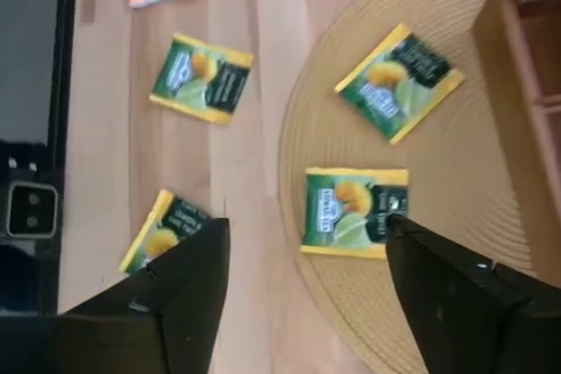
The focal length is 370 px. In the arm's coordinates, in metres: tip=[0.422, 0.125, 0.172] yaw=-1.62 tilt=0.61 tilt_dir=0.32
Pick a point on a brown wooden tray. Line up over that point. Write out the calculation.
Brown wooden tray: at (558, 38)
Spot straight below the gripper: (354, 245)
Gap right in the picture ≈ 0.151 m
Gap up in the picture ≈ 0.145 m
Picture right, in the arm's axes = (cos(yaw), sin(yaw)) = (cos(-1.62), sin(-1.62)) = (-0.049, -0.999)
Picture up, in the arm's axes = (-sin(yaw), cos(yaw)) = (0.999, -0.049)
Move = gap right × picture right + gap up × picture up = 0.151 × (-0.049, -0.999) + 0.145 × (0.999, -0.049) = (0.137, -0.158) m
Goal = tip + move = (0.422, 0.125) + (0.137, -0.158) = (0.559, -0.033) m
Distance to move = √(0.137² + (-0.158)²) = 0.209 m
Lined up to begin with (within 0.02 m)? 0.209 ≥ 0.02, so no
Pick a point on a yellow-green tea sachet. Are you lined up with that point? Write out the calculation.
Yellow-green tea sachet: at (205, 72)
Spot straight below the gripper: (354, 245)
Gap right in the picture ≈ -0.119 m
Gap up in the picture ≈ 0.147 m
Picture right, in the arm's axes = (cos(yaw), sin(yaw)) = (cos(-1.62), sin(-1.62)) = (-0.049, -0.999)
Picture up, in the arm's axes = (-sin(yaw), cos(yaw)) = (0.999, -0.049)
Move = gap right × picture right + gap up × picture up = -0.119 × (-0.049, -0.999) + 0.147 × (0.999, -0.049) = (0.153, 0.112) m
Goal = tip + move = (0.422, 0.125) + (0.153, 0.112) = (0.575, 0.237) m
Distance to move = √(0.153² + 0.112²) = 0.190 m
Lined up (within 0.02 m)? 0.190 ≥ 0.02, so no
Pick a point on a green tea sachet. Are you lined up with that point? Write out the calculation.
Green tea sachet: at (403, 79)
Spot straight below the gripper: (354, 245)
Gap right in the picture ≈ 0.043 m
Gap up in the picture ≈ 0.124 m
Picture right, in the arm's axes = (cos(yaw), sin(yaw)) = (cos(-1.62), sin(-1.62)) = (-0.049, -0.999)
Picture up, in the arm's axes = (-sin(yaw), cos(yaw)) = (0.999, -0.049)
Move = gap right × picture right + gap up × picture up = 0.043 × (-0.049, -0.999) + 0.124 × (0.999, -0.049) = (0.122, -0.049) m
Goal = tip + move = (0.422, 0.125) + (0.122, -0.049) = (0.544, 0.076) m
Distance to move = √(0.122² + (-0.049)²) = 0.131 m
Lined up (within 0.02 m)? 0.131 ≥ 0.02, so no
